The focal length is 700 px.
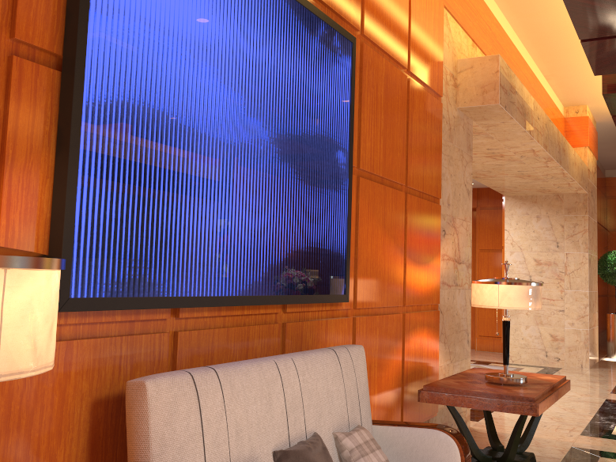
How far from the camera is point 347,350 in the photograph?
10.8ft

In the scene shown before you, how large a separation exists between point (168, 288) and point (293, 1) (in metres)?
1.55

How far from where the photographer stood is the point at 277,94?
3096mm

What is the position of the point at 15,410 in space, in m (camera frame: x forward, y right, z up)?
(1.94, -0.81, -0.49)

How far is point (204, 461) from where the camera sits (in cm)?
221

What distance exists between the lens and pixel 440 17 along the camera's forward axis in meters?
5.43

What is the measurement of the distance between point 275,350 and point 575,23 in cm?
380

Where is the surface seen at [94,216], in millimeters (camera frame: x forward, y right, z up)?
(2125, -651, 45)

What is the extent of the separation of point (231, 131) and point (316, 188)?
77 centimetres

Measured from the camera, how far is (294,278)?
3.24 m

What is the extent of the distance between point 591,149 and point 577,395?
4.80 meters

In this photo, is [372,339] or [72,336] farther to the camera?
[372,339]

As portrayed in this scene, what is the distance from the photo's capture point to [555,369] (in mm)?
10838

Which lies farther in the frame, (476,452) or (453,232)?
(453,232)

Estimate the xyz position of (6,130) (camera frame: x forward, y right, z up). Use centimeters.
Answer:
(191, -83, 28)

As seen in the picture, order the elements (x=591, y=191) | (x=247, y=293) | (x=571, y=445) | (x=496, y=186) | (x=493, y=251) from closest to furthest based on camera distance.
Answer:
(x=247, y=293), (x=571, y=445), (x=496, y=186), (x=591, y=191), (x=493, y=251)

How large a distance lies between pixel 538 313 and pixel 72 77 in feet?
34.6

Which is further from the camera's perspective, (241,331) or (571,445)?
(571,445)

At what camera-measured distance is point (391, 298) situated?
447 centimetres

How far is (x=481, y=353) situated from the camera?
42.1 feet

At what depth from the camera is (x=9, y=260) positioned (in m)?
0.96

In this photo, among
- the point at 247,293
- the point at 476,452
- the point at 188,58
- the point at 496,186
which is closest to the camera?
the point at 188,58

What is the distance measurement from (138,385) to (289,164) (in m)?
1.41
